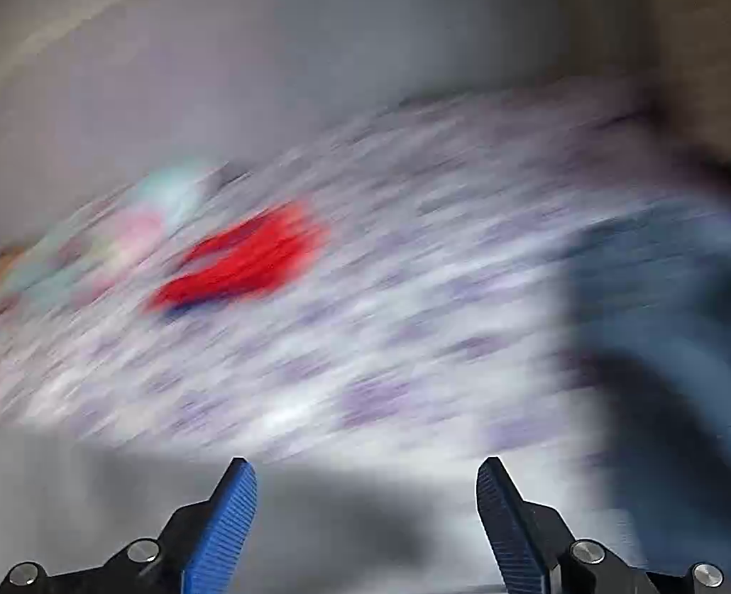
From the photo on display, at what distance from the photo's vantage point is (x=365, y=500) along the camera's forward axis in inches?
9.43

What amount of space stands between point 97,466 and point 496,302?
0.388 metres

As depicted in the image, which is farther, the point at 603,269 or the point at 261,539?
the point at 603,269

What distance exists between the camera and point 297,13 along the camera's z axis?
743 millimetres

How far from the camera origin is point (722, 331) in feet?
0.720

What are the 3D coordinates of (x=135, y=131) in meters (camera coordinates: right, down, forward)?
(-0.520, -0.394, 0.853)

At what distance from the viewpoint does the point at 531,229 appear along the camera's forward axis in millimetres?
513

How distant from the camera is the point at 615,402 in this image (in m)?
0.236

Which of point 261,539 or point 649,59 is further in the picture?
point 649,59

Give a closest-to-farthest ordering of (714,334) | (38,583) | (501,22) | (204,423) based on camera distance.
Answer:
(38,583) < (714,334) < (204,423) < (501,22)

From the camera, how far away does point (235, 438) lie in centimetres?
31.1

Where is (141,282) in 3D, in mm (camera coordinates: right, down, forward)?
(-357, -31, 636)

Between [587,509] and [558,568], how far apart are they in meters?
0.164

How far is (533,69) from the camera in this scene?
77.2 centimetres

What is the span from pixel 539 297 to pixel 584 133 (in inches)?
18.21

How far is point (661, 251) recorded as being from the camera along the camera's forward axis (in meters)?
0.328

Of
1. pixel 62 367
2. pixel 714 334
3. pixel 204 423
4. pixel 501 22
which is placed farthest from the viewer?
pixel 501 22

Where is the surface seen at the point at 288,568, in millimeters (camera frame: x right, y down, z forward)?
(-43, 147, 203)

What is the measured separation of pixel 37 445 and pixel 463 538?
417mm

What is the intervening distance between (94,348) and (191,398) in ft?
0.781

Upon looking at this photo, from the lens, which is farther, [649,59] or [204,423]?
[649,59]

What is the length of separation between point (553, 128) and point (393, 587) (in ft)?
2.483

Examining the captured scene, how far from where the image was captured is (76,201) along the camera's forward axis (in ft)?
3.034
